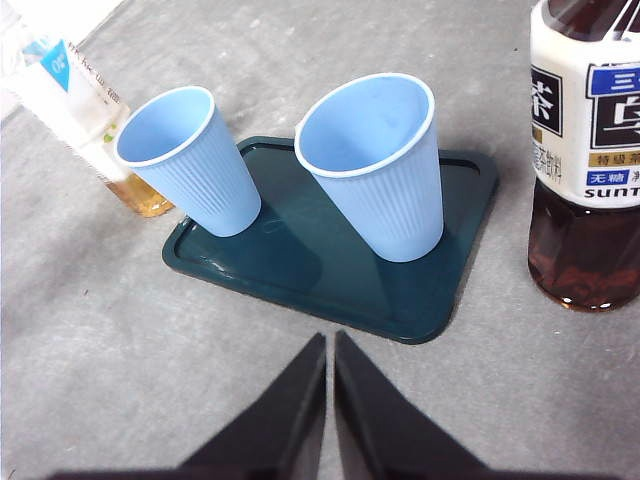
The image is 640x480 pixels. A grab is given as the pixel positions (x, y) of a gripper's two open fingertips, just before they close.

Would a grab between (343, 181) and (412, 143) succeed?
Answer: No

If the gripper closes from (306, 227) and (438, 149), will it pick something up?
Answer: No

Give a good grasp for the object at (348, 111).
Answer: [[306, 184], [437, 117]]

